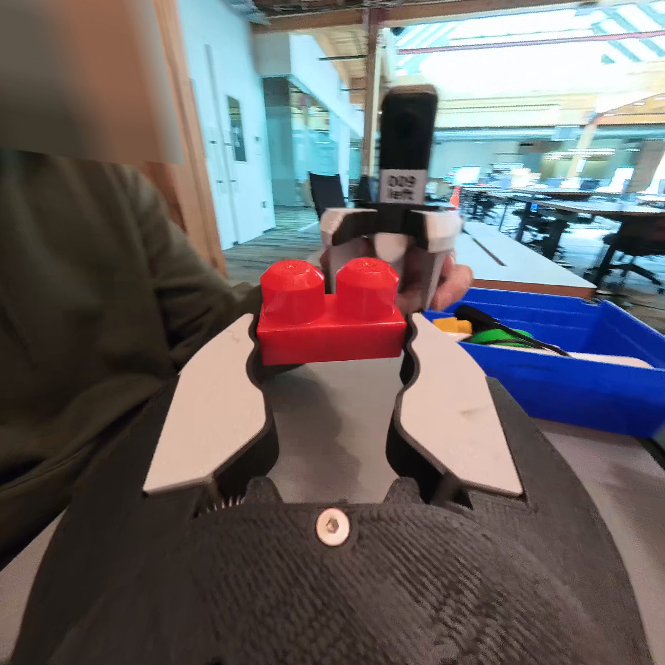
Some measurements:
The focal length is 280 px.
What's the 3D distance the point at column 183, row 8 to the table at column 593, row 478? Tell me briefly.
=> My estimate is 4.89 metres.
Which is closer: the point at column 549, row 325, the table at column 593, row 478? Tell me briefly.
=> Looks like the table at column 593, row 478.
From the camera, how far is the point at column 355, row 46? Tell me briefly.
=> Close to 4.75 metres.
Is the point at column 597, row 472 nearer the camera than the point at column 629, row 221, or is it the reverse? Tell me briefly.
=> The point at column 597, row 472, it seems.
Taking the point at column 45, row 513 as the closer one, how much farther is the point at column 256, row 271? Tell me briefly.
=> By about 3.06 metres.
